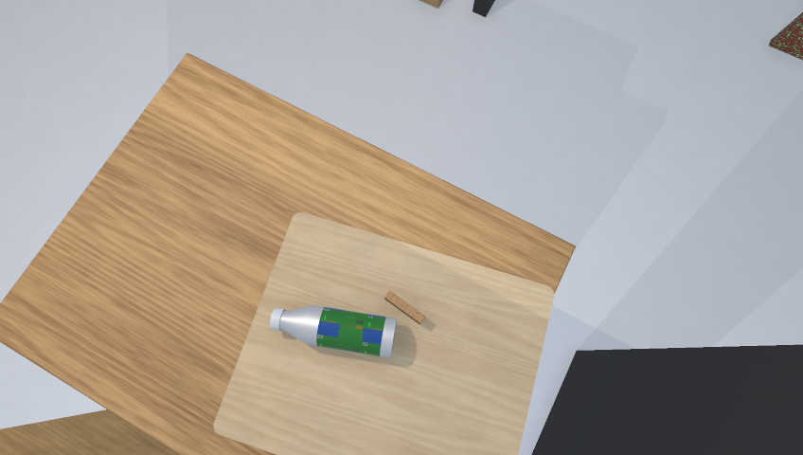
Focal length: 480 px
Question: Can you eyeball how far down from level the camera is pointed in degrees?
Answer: 75

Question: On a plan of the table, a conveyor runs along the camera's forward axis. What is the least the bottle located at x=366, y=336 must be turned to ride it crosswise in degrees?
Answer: 9

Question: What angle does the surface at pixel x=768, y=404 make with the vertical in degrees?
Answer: 0

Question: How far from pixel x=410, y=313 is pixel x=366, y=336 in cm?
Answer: 7

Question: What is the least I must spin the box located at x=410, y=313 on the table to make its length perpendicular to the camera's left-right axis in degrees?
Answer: 53

